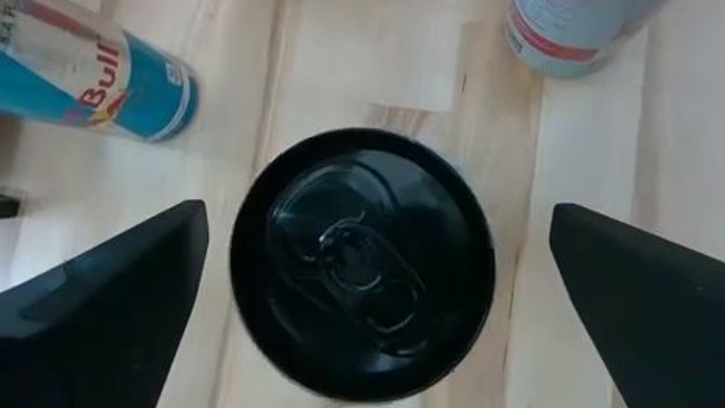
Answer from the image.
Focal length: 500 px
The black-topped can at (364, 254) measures 54 millimeters across.
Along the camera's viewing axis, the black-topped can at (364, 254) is 101 millimeters out.
